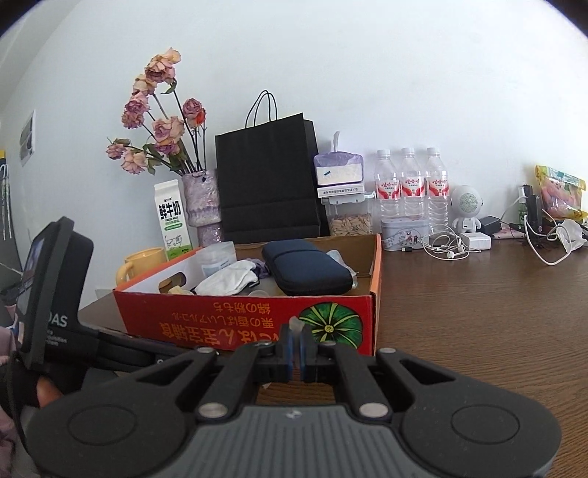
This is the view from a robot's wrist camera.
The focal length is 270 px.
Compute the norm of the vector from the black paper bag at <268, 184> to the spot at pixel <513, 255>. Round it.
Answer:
0.57m
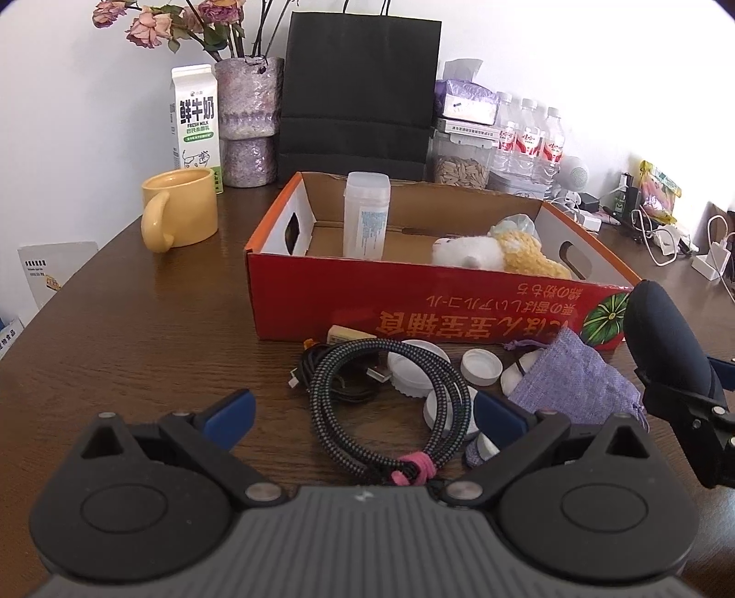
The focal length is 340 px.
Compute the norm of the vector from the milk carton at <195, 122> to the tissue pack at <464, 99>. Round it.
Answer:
0.44m
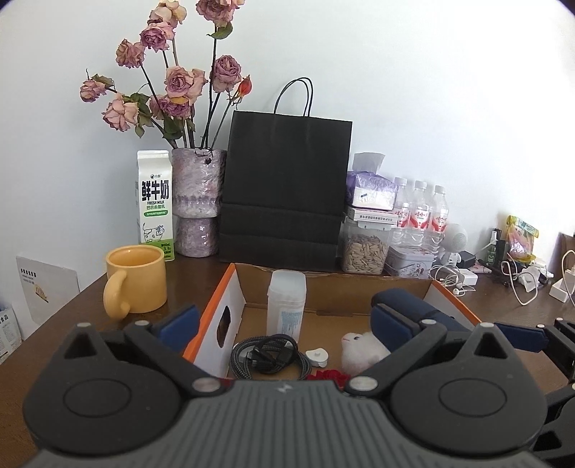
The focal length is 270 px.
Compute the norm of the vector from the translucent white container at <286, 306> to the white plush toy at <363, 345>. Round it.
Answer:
0.10m
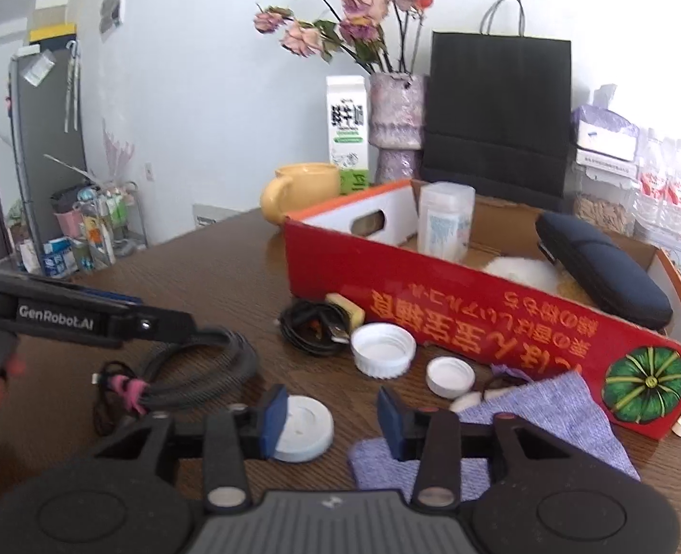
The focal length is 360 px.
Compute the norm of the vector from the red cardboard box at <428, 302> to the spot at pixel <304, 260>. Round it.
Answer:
0.11m
